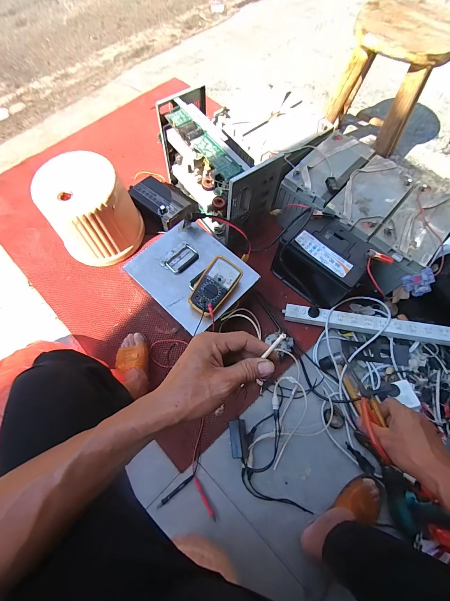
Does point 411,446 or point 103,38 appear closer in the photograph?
point 411,446

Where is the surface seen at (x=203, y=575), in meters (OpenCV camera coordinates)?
(-0.030, 0.375, 0.359)

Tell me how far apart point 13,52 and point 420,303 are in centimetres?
229.1

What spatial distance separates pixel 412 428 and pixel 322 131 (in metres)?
1.002

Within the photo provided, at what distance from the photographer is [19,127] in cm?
131.4

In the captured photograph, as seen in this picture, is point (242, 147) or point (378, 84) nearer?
point (242, 147)

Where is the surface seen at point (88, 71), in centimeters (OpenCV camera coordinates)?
(-73.6, -123.0, 151.2)

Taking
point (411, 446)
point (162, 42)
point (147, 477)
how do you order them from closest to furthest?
1. point (411, 446)
2. point (147, 477)
3. point (162, 42)

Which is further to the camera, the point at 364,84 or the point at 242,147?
the point at 364,84

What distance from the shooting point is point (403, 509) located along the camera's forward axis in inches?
28.02

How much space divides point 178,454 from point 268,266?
69.0cm

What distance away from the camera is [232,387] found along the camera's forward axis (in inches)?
11.32

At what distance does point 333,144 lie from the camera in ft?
3.282

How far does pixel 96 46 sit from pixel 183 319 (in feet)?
6.018

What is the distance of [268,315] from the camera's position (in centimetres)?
91.5

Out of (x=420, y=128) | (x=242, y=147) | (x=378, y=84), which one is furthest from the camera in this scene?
(x=378, y=84)

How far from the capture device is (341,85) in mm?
992

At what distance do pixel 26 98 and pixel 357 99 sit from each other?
1673mm

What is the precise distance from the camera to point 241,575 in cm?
65.9

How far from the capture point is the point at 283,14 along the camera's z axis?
1.889 metres

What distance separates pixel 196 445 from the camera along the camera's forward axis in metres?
0.766

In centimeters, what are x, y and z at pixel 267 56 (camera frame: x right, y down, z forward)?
(22.7, -131.1, 153.8)

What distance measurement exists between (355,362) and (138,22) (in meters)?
2.262
